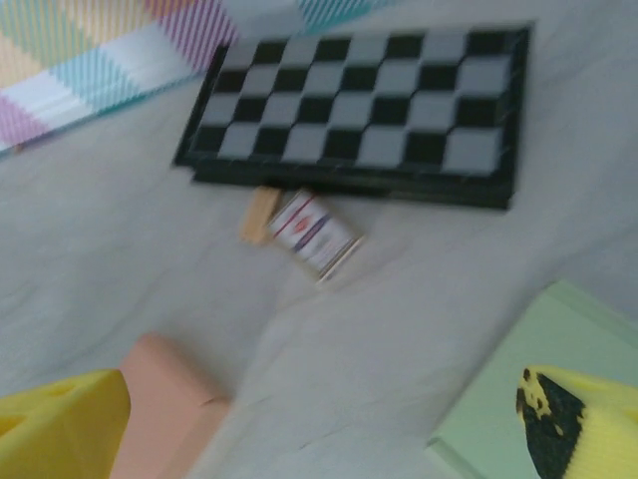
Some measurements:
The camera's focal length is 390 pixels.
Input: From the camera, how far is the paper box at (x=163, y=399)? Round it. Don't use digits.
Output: thirty-five centimetres
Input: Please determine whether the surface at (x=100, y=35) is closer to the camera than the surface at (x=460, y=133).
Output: nope
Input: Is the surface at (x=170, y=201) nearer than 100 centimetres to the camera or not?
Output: yep
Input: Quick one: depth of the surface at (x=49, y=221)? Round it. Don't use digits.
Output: fifty-four centimetres
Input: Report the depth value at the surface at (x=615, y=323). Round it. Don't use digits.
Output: twenty-seven centimetres
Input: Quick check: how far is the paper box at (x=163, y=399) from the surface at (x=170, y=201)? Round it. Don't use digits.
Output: twenty-four centimetres
